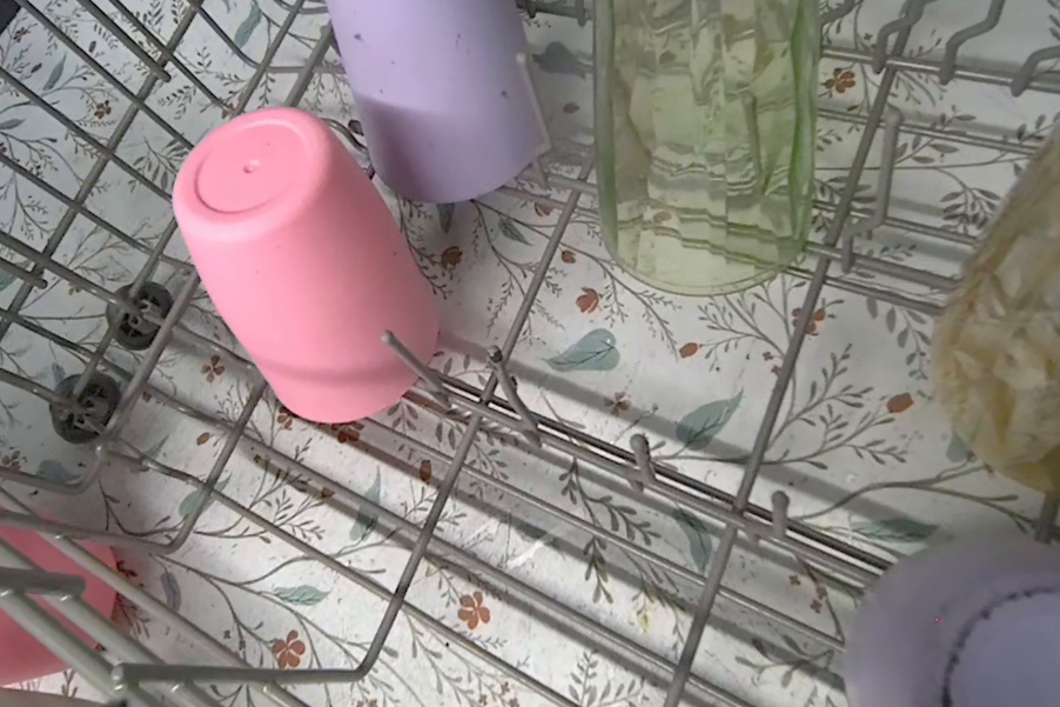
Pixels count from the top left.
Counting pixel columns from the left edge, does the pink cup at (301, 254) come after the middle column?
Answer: No.
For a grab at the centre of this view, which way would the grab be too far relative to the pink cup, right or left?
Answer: Right.
